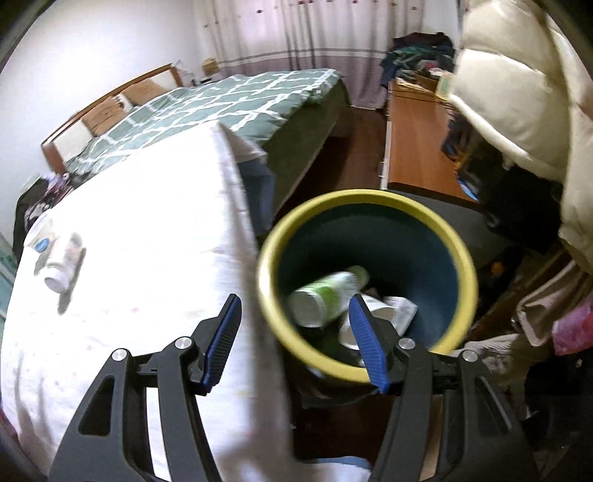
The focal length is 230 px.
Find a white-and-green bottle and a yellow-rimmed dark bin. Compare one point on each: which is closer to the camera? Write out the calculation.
White-and-green bottle: pixel (325, 292), depth ≈ 27.3 cm
Yellow-rimmed dark bin: pixel (459, 256), depth ≈ 21.1 cm
Depths: 21.1 < 27.3
Answer: yellow-rimmed dark bin
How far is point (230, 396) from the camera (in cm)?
11.4
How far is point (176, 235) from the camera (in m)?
0.21
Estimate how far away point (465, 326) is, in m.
0.16
